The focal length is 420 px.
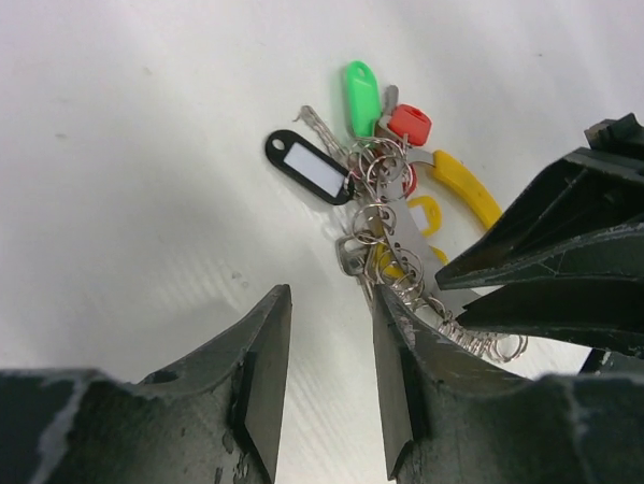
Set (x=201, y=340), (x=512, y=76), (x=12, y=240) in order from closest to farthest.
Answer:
(x=12, y=240)
(x=201, y=340)
(x=512, y=76)

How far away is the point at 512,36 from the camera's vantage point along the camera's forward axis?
32.3 cm

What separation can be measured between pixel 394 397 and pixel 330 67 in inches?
7.19

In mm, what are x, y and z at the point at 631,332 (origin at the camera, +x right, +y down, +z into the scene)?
(110, 32, 143)

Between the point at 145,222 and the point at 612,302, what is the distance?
7.09 inches

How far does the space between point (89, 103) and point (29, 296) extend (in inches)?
2.87

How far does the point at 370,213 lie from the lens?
8.31 inches

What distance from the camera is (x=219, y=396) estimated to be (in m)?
0.062

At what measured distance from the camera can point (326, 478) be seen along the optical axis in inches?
7.07

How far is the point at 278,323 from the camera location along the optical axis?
113 mm

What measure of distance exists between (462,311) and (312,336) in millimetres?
81

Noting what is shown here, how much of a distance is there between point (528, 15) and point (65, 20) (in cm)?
34.5

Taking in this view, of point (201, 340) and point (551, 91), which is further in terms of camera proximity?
point (551, 91)

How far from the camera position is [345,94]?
224mm

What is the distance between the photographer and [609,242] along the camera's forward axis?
130 millimetres

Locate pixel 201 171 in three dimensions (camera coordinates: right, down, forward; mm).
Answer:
(-50, -29, 176)

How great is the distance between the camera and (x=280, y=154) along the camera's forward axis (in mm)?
194

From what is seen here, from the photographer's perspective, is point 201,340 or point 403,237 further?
point 403,237

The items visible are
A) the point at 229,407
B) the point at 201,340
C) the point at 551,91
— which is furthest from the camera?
the point at 551,91

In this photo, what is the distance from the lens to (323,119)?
0.213 meters

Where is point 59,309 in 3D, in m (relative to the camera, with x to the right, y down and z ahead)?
(-0.088, 0.023, 0.143)

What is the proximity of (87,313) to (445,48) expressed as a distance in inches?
10.21
